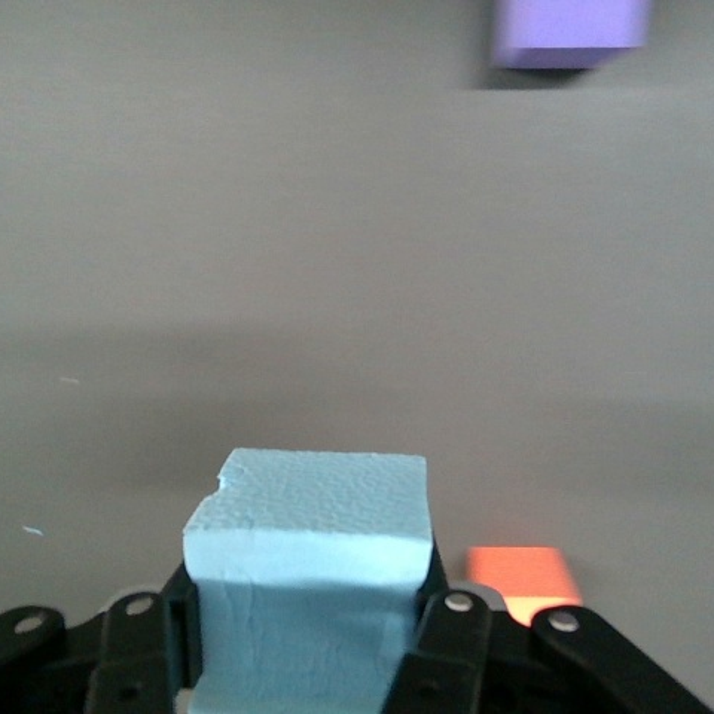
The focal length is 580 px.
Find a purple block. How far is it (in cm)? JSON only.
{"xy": [539, 33], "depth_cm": 31.1}
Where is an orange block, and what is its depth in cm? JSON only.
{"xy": [533, 579], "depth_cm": 42.3}
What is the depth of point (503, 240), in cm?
39.6
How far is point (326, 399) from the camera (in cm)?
44.0
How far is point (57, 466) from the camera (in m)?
0.476
